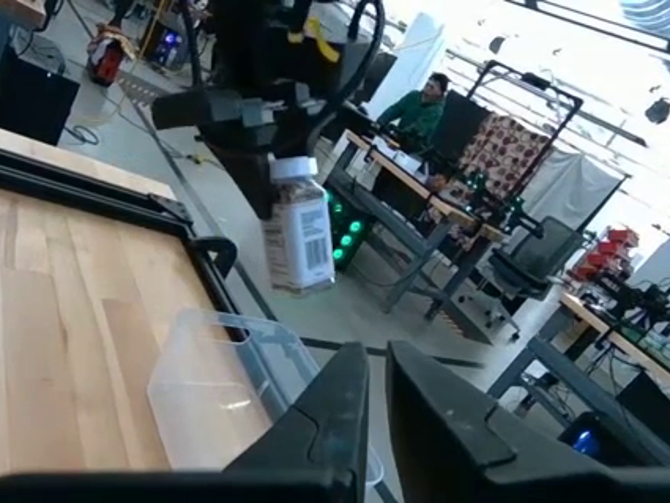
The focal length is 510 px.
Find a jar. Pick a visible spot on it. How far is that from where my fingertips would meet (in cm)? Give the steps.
Where the fingertips would meet: pixel (367, 368), depth ≈ 10.9 cm
Jar: pixel (295, 226), depth ≈ 39.6 cm
Forward = object depth - fingertip depth = 39.6 - 10.9 = 28.7 cm
Right of the fingertips ≈ -2.8 cm
Down from the fingertips ≈ -6.0 cm
Straight-line distance = sqrt(forward^2 + right^2 + down^2) = sqrt(28.7^2 + (-2.8)^2 + (-6.0)^2) = 29.5 cm
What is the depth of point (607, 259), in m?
4.237
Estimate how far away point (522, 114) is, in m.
3.501
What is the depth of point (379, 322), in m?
3.323
